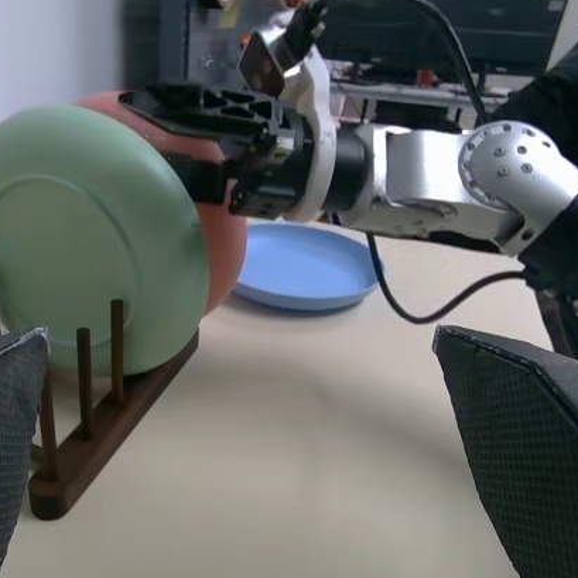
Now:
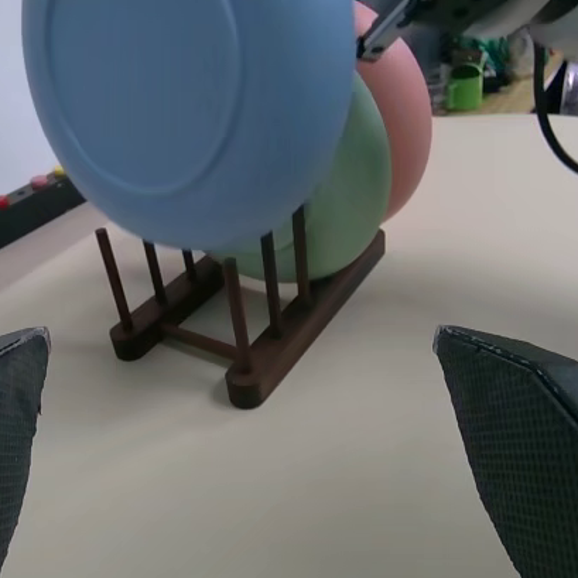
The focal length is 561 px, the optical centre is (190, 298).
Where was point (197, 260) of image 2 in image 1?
hidden
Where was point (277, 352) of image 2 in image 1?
[87, 455]
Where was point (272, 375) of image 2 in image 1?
[80, 481]
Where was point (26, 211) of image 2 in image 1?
out of view
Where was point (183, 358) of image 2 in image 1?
out of view
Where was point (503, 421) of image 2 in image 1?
on the gripper
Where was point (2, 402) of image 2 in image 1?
on the gripper
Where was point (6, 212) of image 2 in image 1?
out of view
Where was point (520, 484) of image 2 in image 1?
on the gripper
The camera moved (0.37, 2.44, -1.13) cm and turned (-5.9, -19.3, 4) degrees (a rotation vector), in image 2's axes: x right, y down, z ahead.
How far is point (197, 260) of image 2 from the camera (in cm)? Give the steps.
Match in image 1: hidden, so can't triangulate
Estimated depth ≈ 46.3 cm
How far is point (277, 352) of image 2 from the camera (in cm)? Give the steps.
Match in image 1: (87, 455)
Lens distortion: small
Without the rotation = (87, 455) rotated by (5.9, 19.3, -4) degrees = (287, 394)
Parallax in y = 394 - 352 = 42 px
Pixels from centre = 394 - 298 = 96 px
Depth = (focal length × move down - pixels from centre × move ahead) / parallax = (561 × 2.44 - 96 × (-1.13)) / 42 = (1368.84 - (-108.48)) / 42 = 1477.32 / 42 = 35.2 cm
